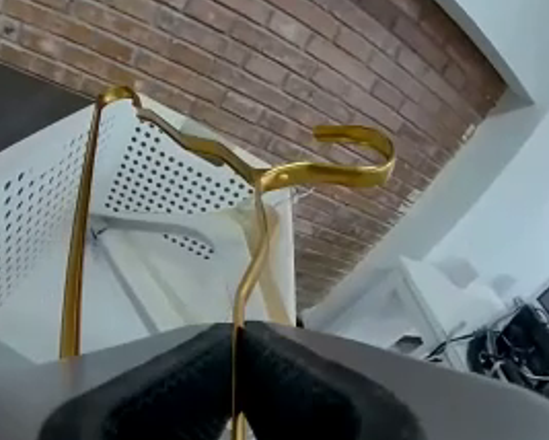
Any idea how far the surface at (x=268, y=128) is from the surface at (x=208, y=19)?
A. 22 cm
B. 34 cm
B.
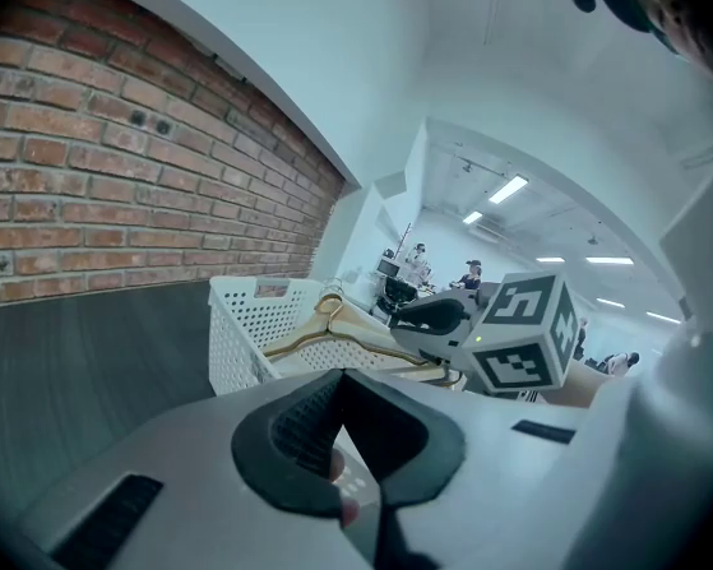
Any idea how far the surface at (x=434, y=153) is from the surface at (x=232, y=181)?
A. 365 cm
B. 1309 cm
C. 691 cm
A.
